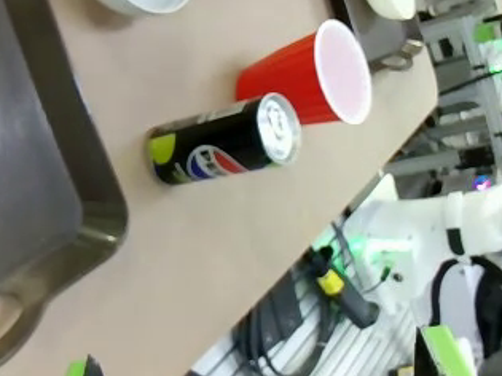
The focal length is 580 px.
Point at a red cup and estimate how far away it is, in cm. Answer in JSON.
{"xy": [319, 72], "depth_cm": 51.9}
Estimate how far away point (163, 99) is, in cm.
53.0
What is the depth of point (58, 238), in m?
0.400
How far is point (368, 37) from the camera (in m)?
0.855
